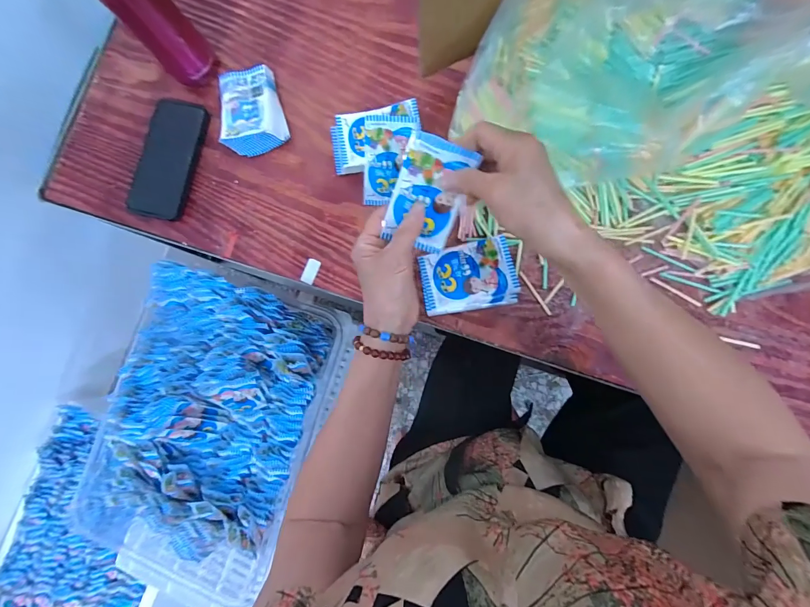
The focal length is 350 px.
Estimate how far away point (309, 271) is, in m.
0.46
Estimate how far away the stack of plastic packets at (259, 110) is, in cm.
48.2
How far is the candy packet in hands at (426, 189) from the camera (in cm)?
33.2
